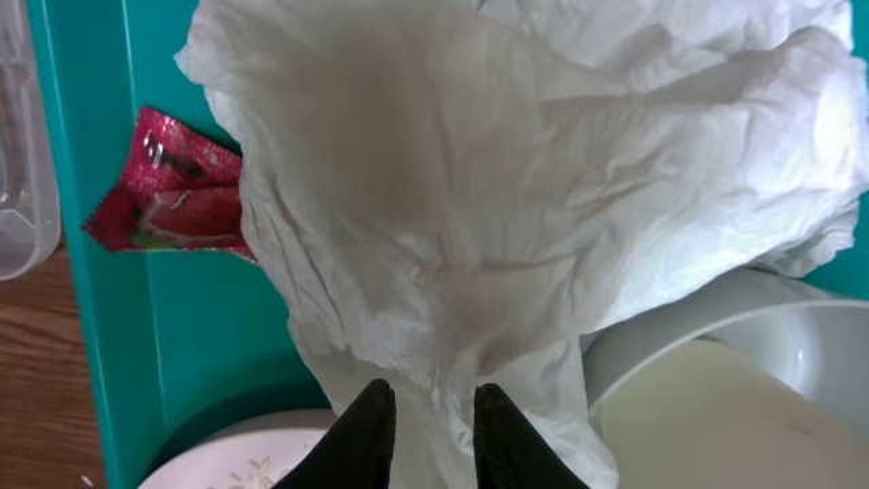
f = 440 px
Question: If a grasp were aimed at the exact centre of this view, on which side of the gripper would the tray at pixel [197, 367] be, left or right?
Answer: Left

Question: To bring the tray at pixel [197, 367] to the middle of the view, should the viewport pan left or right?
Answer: Left

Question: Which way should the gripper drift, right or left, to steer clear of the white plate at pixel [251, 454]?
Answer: Right

